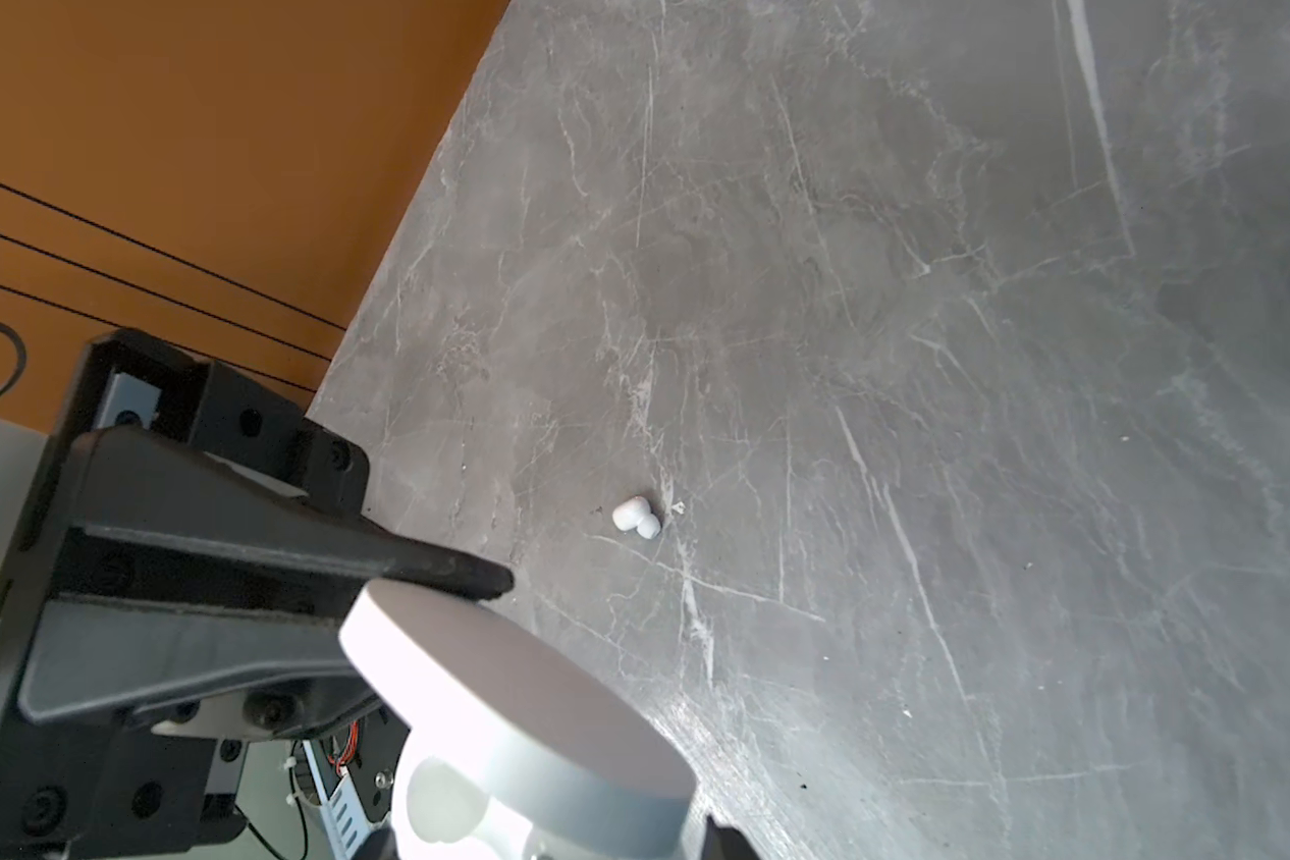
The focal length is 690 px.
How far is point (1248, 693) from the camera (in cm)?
21.2
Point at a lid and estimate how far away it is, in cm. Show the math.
Pixel: (496, 699)
Edges: (357, 601), (680, 838)
Span in pixels = √((680 - 357)² + (838 - 601)²) = 401 px
True span ≈ 5.2 cm
Distance = focal length · true span / span in pixels = 690 · 5.2 / 401 = 8.9 cm
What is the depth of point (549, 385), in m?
0.446
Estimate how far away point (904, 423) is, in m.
0.295
